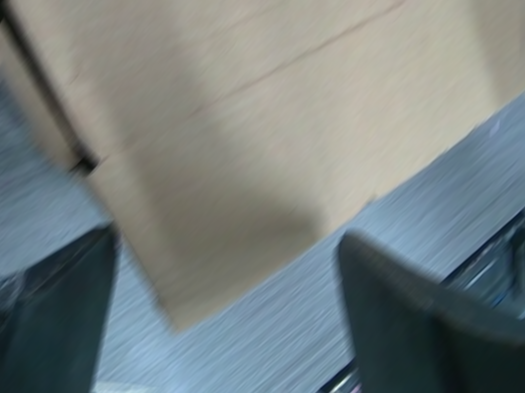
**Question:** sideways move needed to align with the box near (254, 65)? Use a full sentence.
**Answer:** The off-center distance of the box near (254, 65) from the gripper centerline is 0.9 centimeters to the right.

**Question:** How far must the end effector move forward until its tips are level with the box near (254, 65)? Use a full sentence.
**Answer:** Ignoring sideways offset, the box near (254, 65) is ahead of the fingertips along the tool axis by 2.4 centimeters.

